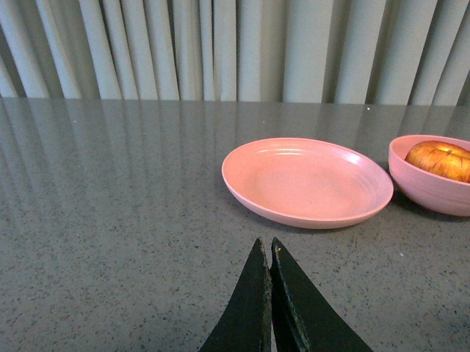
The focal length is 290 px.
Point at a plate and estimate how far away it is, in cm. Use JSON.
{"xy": [301, 182], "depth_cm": 36.7}
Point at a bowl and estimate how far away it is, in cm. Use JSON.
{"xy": [441, 194], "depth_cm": 28.8}
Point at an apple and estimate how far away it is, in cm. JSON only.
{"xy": [444, 159], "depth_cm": 30.3}
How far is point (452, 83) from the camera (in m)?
0.697
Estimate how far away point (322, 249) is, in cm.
27.2
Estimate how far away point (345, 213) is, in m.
0.314
